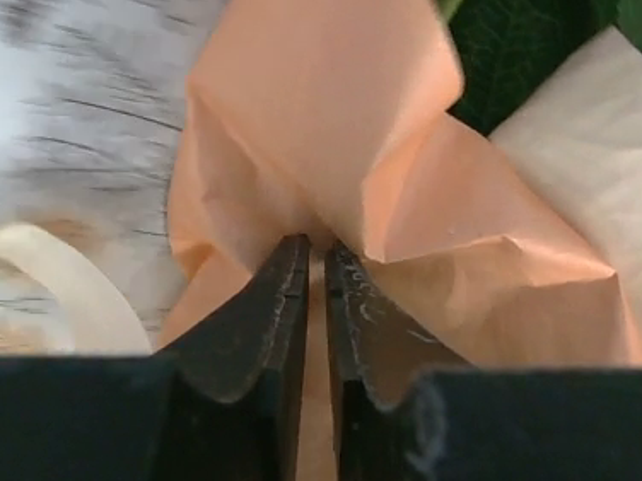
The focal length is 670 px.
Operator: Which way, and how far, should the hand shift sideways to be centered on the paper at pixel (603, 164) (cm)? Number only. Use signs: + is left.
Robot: -6
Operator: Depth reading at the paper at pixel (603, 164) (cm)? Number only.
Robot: 13
